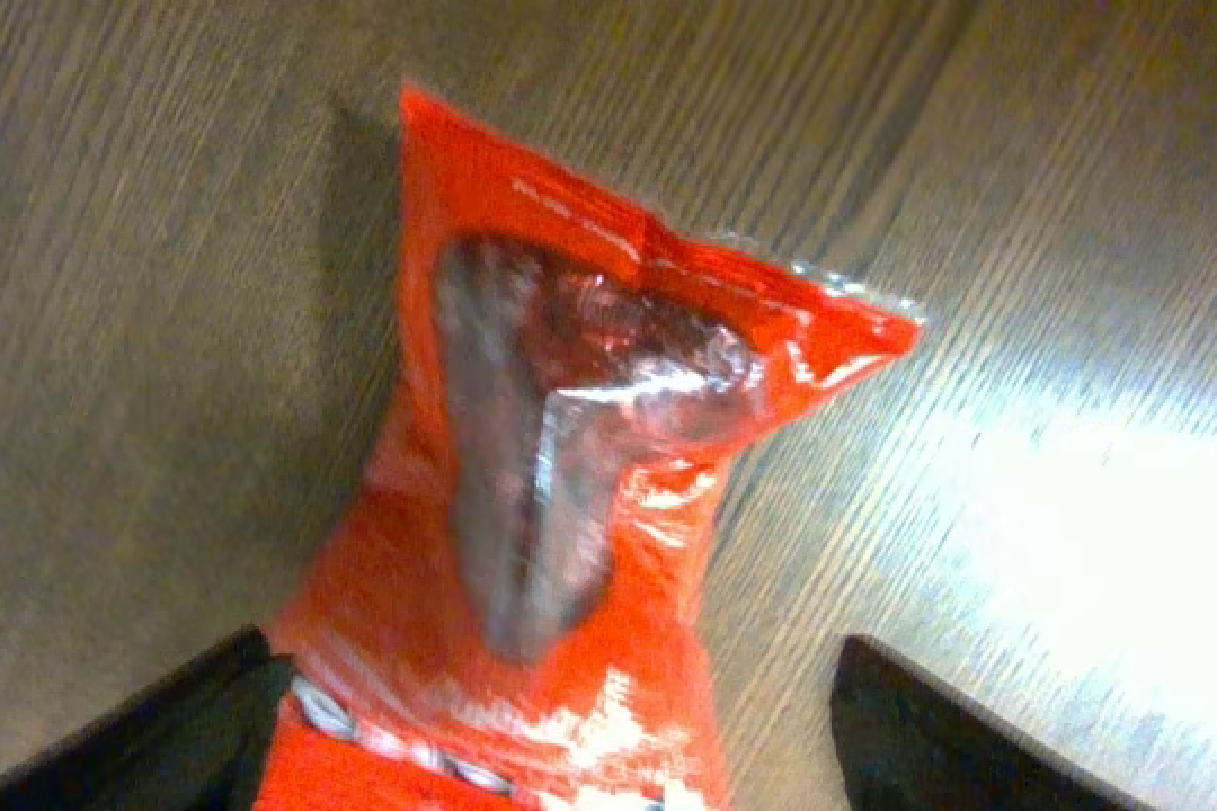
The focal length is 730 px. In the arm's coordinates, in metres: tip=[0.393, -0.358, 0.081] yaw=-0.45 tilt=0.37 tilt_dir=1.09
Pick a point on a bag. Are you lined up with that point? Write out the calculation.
Bag: pixel (614, 348)
Going straight down, the gripper lands at: (547, 569)
Error right in the image ≈ 0.013 m
Error up in the image ≈ 0.043 m
Image right, in the arm's axes = (cos(yaw), sin(yaw)) = (cos(-0.45), sin(-0.45)) = (0.900, -0.435)
Image up, in the arm's axes = (-sin(yaw), cos(yaw)) = (0.435, 0.900)
Move = error right × image right + error up × image up = 0.013 × (0.900, -0.435) + 0.043 × (0.435, 0.900) = (0.030, 0.033) m
Target = tip + move = (0.393, -0.358) + (0.030, 0.033) = (0.423, -0.325) m
Length of the move = √(0.030² + 0.033²) = 0.045 m
Lined up (within 0.02 m)? 0.045 ≥ 0.02, so no
